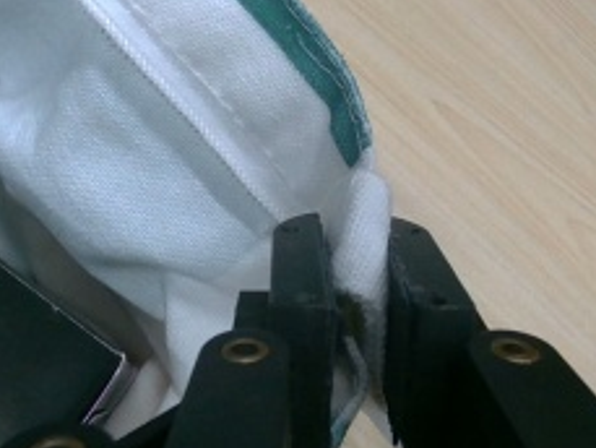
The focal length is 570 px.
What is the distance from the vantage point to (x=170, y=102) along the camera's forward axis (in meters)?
0.100

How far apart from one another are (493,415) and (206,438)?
31mm

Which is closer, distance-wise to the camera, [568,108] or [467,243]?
[467,243]

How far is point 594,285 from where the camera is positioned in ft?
0.734

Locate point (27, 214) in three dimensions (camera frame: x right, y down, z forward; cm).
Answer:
(-8.2, -0.3, 17.1)

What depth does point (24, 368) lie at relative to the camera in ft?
0.365

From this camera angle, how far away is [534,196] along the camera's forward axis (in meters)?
0.229

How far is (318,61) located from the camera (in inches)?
4.11

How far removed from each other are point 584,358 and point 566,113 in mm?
104

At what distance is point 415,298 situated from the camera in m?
0.077

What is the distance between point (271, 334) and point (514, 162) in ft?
0.611

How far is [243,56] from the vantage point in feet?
0.337

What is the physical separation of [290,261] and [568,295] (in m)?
0.171

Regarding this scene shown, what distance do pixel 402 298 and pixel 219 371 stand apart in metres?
0.029

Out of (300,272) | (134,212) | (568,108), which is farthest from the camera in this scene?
(568,108)

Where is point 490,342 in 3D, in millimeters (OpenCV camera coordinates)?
(25, 15, 72)

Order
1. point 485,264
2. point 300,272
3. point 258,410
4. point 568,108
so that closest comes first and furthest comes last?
point 258,410 → point 300,272 → point 485,264 → point 568,108

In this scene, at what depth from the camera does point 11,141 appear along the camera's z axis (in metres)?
0.129

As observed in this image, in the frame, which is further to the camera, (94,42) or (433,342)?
(94,42)

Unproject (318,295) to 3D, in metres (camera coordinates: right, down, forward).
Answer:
(0.003, 0.010, 0.078)

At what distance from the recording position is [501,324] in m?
0.209

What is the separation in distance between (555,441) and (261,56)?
7.7 cm

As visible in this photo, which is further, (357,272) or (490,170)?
(490,170)
